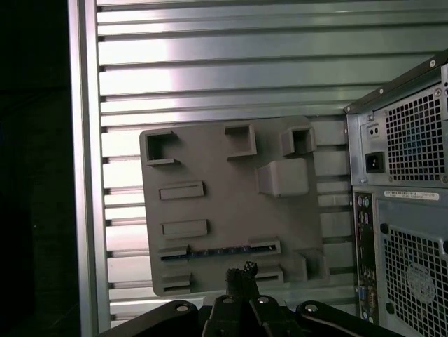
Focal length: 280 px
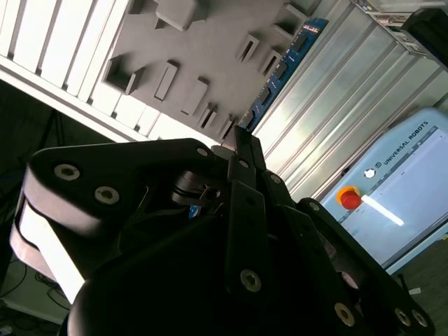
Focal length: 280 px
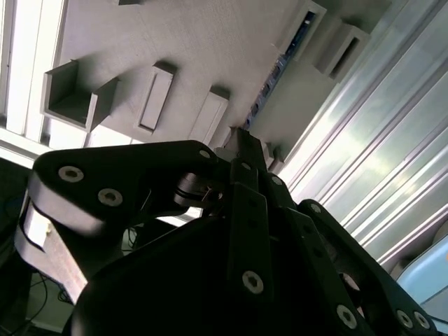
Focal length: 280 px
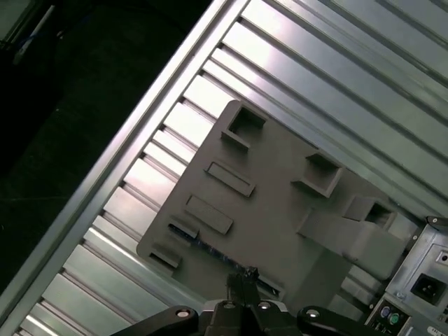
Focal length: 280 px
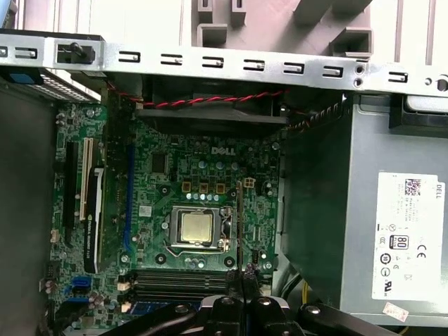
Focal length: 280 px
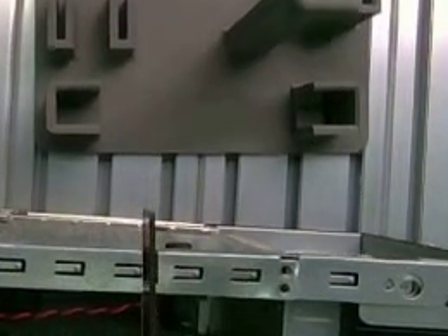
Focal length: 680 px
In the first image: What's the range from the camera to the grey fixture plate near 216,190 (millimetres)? 349
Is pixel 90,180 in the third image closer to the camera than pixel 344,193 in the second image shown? Yes.
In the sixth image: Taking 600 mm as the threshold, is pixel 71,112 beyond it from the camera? No.
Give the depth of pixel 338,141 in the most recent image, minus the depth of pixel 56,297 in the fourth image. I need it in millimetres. 135
